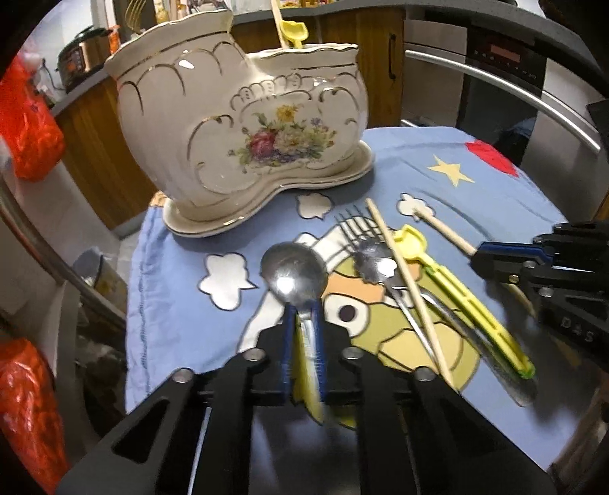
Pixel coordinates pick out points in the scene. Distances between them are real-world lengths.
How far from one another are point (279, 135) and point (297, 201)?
0.062 meters

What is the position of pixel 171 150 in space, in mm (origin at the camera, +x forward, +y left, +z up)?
(101, 71, 54)

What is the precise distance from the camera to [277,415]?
9.5 cm

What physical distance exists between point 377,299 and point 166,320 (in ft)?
0.438

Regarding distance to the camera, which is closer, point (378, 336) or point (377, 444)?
point (377, 444)

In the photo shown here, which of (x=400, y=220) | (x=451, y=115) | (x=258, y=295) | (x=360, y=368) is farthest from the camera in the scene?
(x=451, y=115)

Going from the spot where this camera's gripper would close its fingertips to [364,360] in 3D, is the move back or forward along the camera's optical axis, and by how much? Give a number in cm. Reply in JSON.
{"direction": "back", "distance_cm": 5.5}

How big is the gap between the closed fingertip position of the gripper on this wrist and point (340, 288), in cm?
2.6

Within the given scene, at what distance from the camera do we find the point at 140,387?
98 millimetres

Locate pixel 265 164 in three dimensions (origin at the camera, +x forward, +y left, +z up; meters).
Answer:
(0.148, 0.027, 0.058)

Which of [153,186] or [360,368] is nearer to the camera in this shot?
[360,368]

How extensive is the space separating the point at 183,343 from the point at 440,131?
1.248ft

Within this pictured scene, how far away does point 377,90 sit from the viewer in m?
0.608

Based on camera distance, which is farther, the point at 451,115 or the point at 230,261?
the point at 451,115

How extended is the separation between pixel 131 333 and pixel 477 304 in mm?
222

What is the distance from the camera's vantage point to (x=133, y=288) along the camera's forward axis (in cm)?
13.9

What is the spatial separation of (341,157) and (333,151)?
0.011 meters

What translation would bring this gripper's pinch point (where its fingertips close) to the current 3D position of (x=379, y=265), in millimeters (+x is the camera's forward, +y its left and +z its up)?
(10, -46, 26)

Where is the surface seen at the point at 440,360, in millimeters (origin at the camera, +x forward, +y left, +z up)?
(100, -72, -57)

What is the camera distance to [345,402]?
0.066 m

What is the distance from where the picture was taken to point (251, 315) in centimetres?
13.1

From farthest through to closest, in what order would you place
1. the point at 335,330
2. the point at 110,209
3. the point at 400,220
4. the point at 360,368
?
the point at 110,209 > the point at 400,220 > the point at 335,330 > the point at 360,368

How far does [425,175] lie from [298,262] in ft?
0.519

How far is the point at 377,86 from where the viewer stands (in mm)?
595

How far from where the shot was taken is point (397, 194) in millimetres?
186

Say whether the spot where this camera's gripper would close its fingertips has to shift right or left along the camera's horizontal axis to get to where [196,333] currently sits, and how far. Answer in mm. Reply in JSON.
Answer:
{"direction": "left", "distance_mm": 65}

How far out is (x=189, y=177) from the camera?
119 mm
